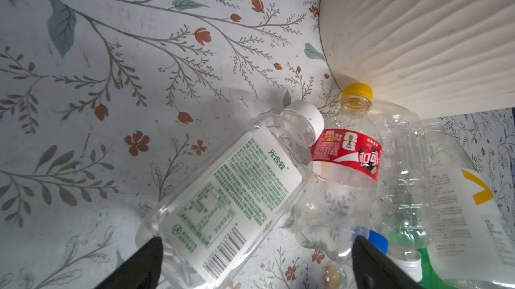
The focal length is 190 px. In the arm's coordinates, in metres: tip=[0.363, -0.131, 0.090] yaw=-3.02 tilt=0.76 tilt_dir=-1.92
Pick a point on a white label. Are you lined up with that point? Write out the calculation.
White label: pixel (226, 207)
Where the gripper would land if lowered straight down: (233, 230)
Gap right in the picture ≈ -0.005 m
Gap up in the picture ≈ 0.015 m
Picture right, in the arm's axes = (cos(yaw), sin(yaw)) = (cos(-3.02), sin(-3.02)) = (-0.993, -0.121)
Picture up, in the arm's axes = (-sin(yaw), cos(yaw)) = (0.121, -0.993)
Move = gap right · picture right + gap up · picture up = -0.005 · (-0.993, -0.121) + 0.015 · (0.121, -0.993) = (0.007, -0.014) m
New position = tip + move = (0.363, -0.131) + (0.007, -0.014) = (0.370, -0.145) m
Length of the move = √(0.007² + (-0.014)²) = 0.016 m
Lined up (within 0.02 m)? 0.016 < 0.02, so yes
